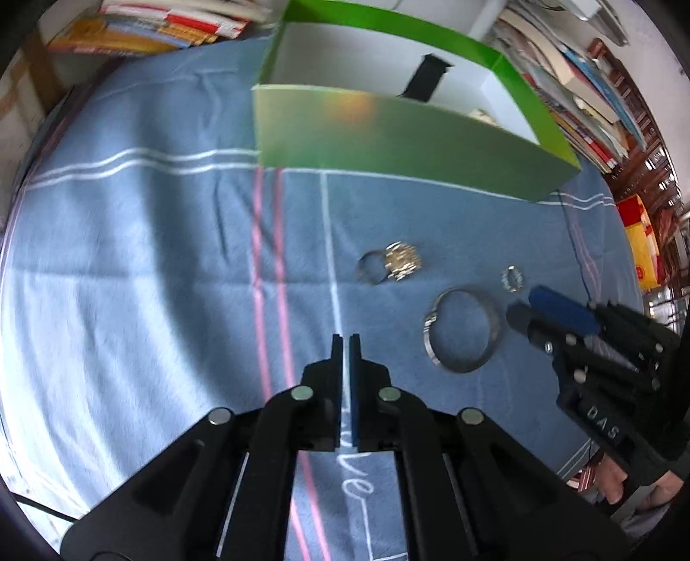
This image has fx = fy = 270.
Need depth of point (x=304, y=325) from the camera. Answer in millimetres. 152
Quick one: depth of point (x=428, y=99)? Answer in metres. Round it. 0.18
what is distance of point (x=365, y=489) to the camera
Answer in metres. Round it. 0.13
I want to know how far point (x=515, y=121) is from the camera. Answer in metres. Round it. 0.23
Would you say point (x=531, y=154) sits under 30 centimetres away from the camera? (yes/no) Yes
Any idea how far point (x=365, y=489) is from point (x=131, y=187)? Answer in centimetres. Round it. 27
